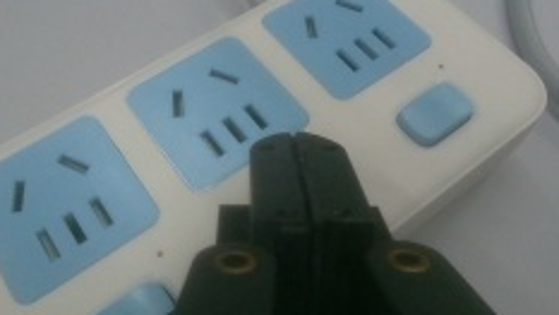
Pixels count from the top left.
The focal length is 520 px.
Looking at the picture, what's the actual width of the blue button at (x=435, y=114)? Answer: 1.2 cm
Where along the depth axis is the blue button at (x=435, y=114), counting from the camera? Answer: 12.6 cm
